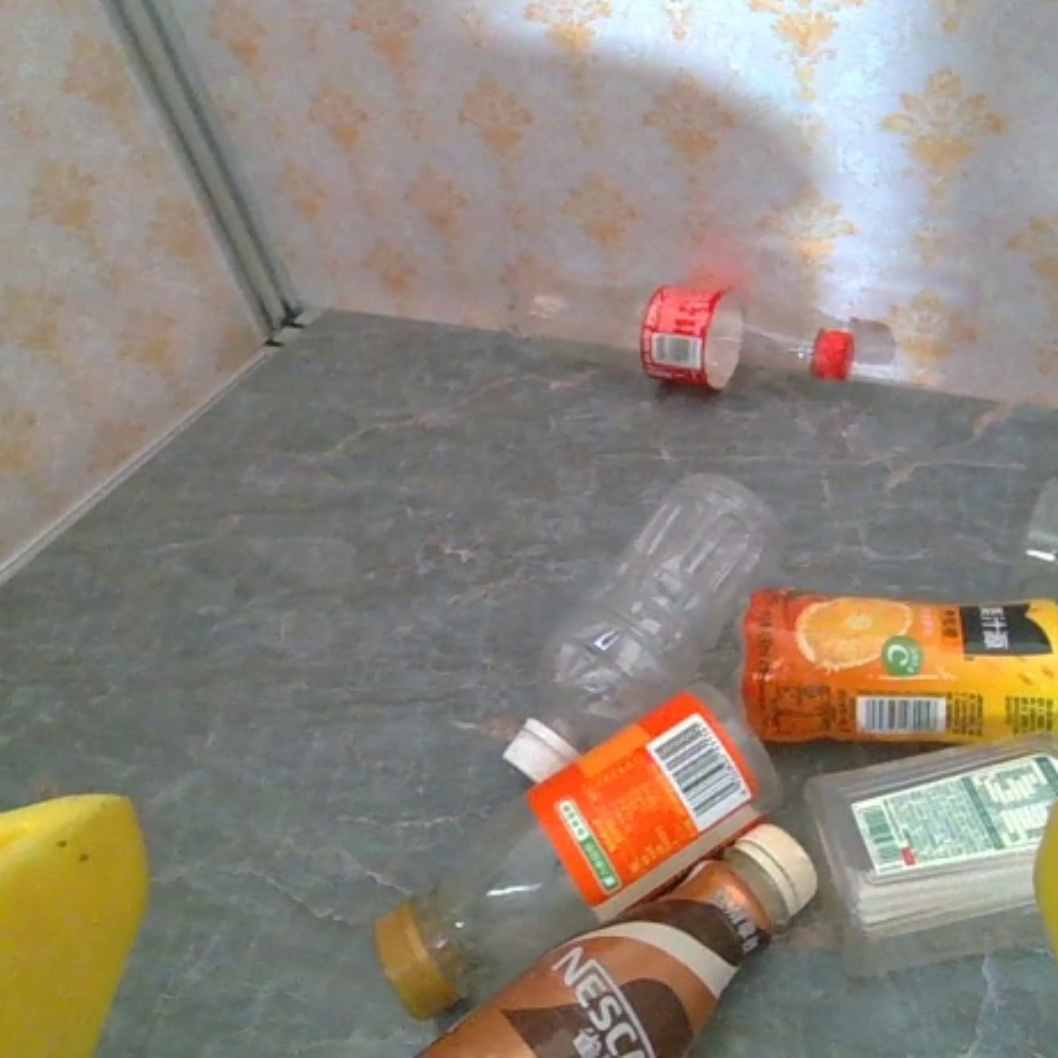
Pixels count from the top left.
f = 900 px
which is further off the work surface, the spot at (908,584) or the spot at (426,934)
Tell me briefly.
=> It's the spot at (426,934).
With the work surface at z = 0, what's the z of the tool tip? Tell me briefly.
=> The drop is 26.8 cm.
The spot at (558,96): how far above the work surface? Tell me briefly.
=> It's 17.2 cm up.
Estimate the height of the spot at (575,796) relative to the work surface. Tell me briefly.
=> It's 5.9 cm up.
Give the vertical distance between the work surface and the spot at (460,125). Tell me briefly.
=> It's 15.4 cm up.
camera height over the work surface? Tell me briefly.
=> The camera is at 35.5 cm.
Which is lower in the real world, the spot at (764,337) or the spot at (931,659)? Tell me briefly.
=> It's the spot at (764,337).
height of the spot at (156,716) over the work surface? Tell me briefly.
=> Its height is 0.0 cm.
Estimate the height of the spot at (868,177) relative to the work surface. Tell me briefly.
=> It's 12.9 cm up.
